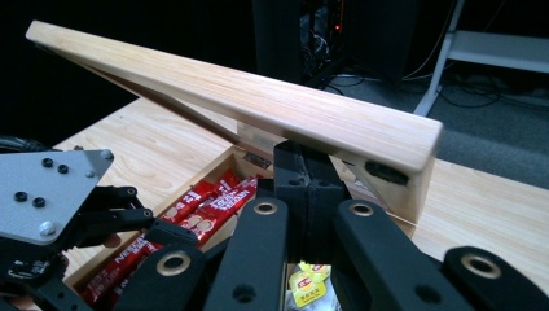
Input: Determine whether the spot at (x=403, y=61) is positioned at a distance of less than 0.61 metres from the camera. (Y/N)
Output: N
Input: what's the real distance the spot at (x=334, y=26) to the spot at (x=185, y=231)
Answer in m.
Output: 1.89
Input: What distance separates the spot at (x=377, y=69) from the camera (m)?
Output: 1.71
